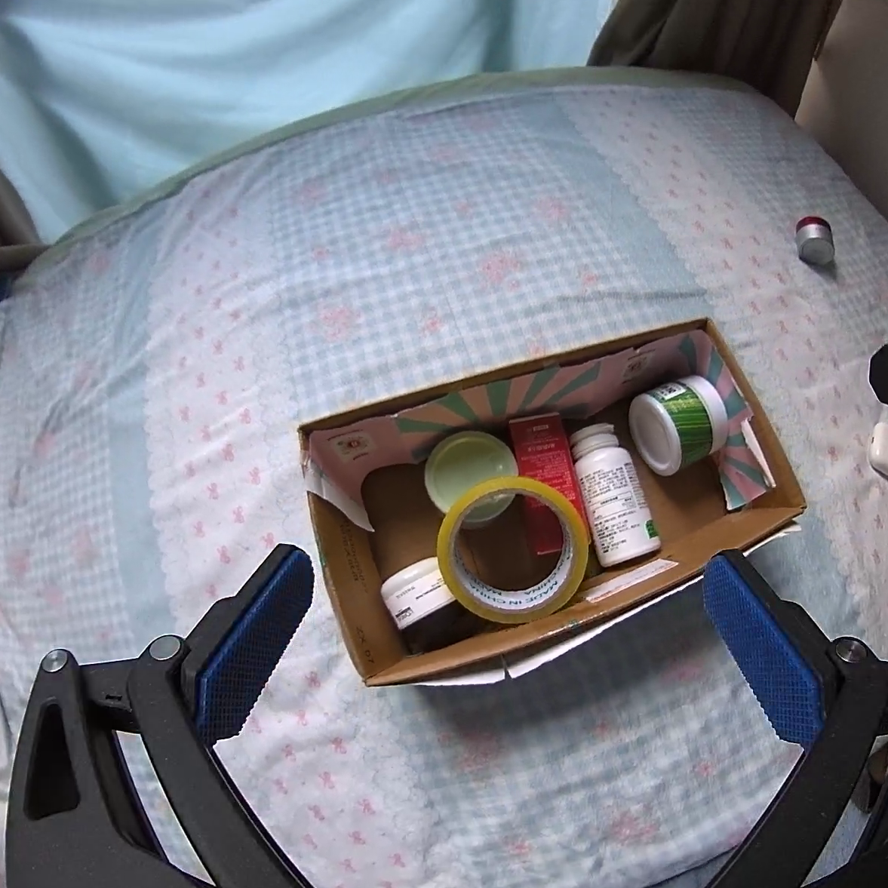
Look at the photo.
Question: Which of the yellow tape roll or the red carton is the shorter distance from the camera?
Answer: The yellow tape roll.

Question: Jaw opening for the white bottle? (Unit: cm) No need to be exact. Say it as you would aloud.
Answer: Four centimetres.

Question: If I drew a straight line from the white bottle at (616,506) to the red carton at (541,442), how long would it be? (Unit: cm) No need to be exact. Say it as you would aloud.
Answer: Seven centimetres.

